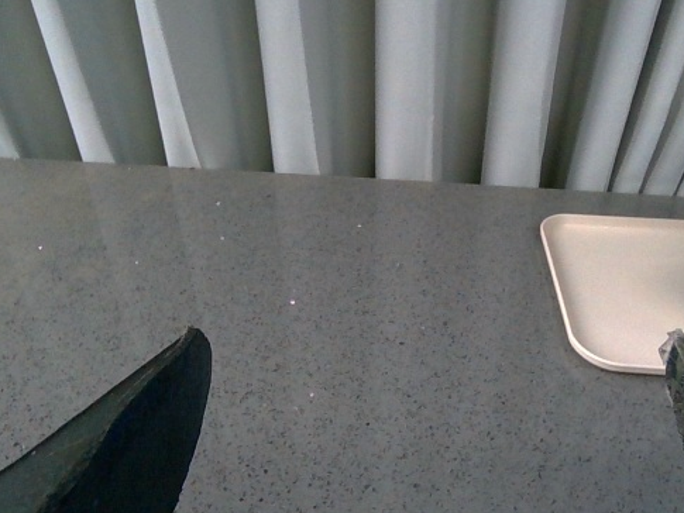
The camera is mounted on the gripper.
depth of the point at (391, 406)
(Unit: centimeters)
Depth: 39.2 centimeters.

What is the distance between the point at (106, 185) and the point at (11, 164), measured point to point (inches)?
6.4 inches

